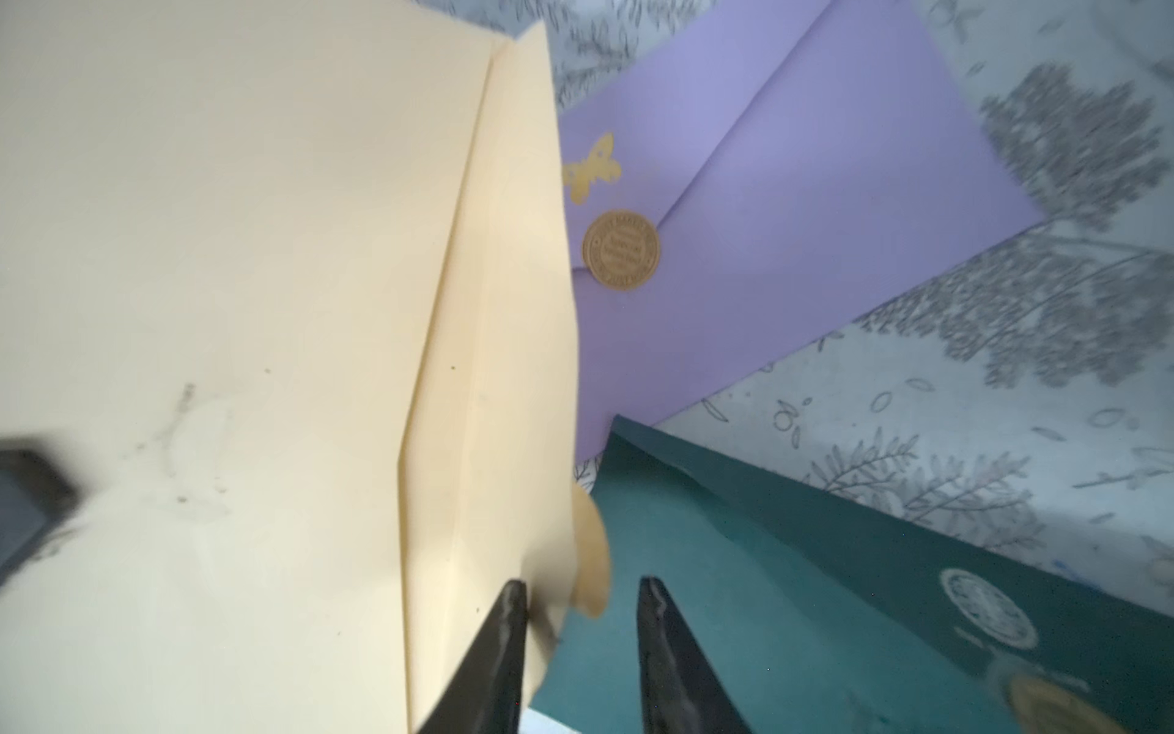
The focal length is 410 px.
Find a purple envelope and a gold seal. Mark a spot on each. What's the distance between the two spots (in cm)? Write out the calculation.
Purple envelope: at (789, 136), depth ≈ 13.7 cm
Gold seal: at (621, 243), depth ≈ 14.8 cm
Difference across the image ≈ 6.2 cm
Depth difference = 14.8 - 13.7 = 1.1 cm
Total distance = sqrt(difference across the image^2 + depth difference^2) = sqrt(6.2^2 + 1.1^2) = 6.3 cm
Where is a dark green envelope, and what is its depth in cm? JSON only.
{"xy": [862, 625], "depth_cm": 13.3}
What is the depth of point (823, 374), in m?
0.136
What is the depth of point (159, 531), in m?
0.096
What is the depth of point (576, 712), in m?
0.153
